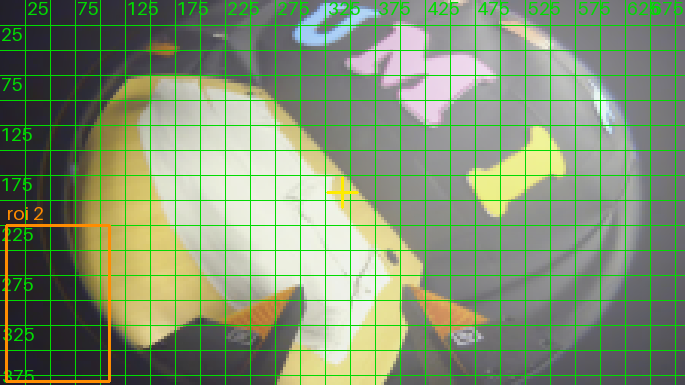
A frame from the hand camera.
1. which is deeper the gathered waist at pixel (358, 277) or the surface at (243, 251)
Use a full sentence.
In terms of distance to the camera, between the gathered waist at pixel (358, 277) and the surface at (243, 251) the larger belongs to the gathered waist at pixel (358, 277).
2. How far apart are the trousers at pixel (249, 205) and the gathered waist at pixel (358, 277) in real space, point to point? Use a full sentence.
The straight-line distance between the trousers at pixel (249, 205) and the gathered waist at pixel (358, 277) is 10 inches.
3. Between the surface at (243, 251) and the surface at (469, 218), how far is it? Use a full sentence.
The distance separating the surface at (469, 218) and the surface at (243, 251) is roughly 22 inches.
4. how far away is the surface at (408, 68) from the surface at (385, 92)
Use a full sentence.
The actual distance between the surface at (385, 92) and the surface at (408, 68) is close to 4 inches.
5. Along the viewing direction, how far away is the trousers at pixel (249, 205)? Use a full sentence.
The depth of the trousers at pixel (249, 205) is 13 inches.
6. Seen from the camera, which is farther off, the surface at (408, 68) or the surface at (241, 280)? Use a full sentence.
From the camera's viewpoint, the farther of the surface at (408, 68) and the surface at (241, 280) is the surface at (408, 68).
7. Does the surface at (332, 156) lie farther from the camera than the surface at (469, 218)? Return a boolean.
True
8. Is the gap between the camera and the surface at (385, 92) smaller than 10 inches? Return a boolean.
False
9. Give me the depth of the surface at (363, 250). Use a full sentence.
The surface at (363, 250) appears at a camera distance of 17 inches.
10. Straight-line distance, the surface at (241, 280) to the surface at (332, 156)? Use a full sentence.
As the crow flies, the surface at (241, 280) to the surface at (332, 156) is 21 inches.
